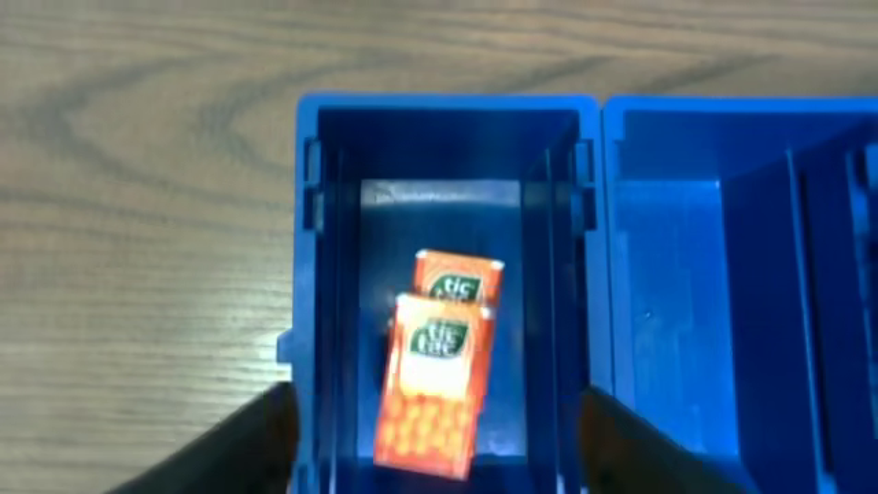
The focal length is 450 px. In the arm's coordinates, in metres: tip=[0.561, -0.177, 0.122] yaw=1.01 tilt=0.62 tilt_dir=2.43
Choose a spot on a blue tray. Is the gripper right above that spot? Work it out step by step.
Blue tray: at (314, 275)
Spot straight below the gripper: (421, 371)
Error right in the image ≈ -0.035 m
Error up in the image ≈ 0.033 m
Image right, in the arm's axes = (cos(yaw), sin(yaw)) = (cos(1.01), sin(1.01)) = (0.532, 0.847)
Image up, in the arm's axes = (-sin(yaw), cos(yaw)) = (-0.847, 0.532)
Move = error right × image right + error up × image up = -0.035 × (0.532, 0.847) + 0.033 × (-0.847, 0.532) = (-0.047, -0.012) m
New position = tip + move = (0.561, -0.177) + (-0.047, -0.012) = (0.514, -0.189) m
Length of the move = √((-0.047)² + (-0.012)²) = 0.049 m
Lined up (within 0.02 m)? 0.049 ≥ 0.02, so no
